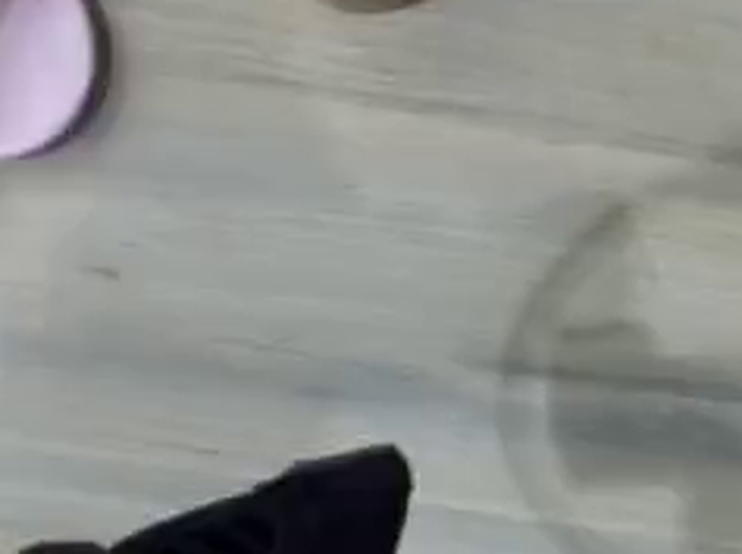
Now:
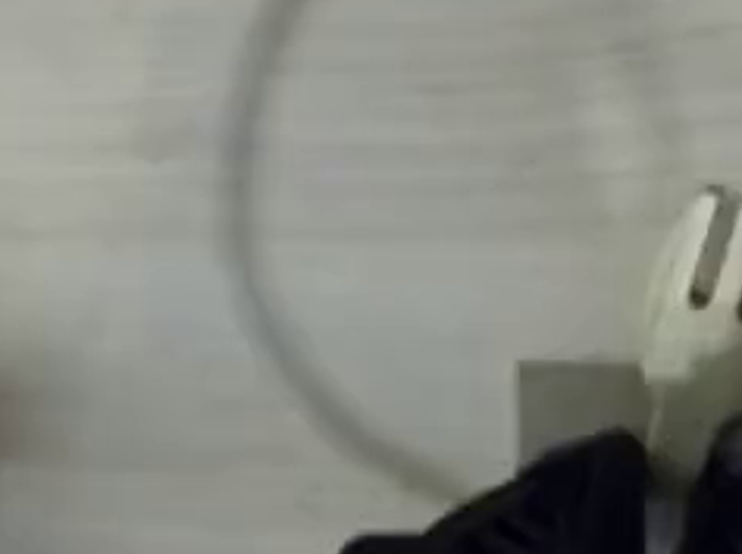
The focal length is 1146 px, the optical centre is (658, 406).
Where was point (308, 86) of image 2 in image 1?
out of view
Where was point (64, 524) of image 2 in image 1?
[515, 37]
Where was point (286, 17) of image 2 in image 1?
out of view
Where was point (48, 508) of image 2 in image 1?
[509, 27]
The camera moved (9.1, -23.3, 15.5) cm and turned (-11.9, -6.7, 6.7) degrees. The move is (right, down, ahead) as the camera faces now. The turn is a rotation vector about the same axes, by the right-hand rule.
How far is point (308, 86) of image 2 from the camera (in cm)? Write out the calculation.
Same point in image 1: out of view, so can't triangulate
Estimated depth: about 18.8 cm
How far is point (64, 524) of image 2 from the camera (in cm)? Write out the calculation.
Same point in image 1: (515, 37)
Lens distortion: small
With the camera's turn undone = (515, 37) rotated by (11.9, 6.7, -6.7) degrees = (583, -229)
Parallax in y = -229 - 524 = -753 px
Pixels from centre = -229 - 406 = -635 px
Depth = (focal length * move down - pixels from centre * move ahead) / parallax = (1146 * (-23.3) - (-635) * 15.5) / (-753) = (-26701.8 - (-9842.5)) / (-753) = -16859.3 / (-753) = 22.4 cm
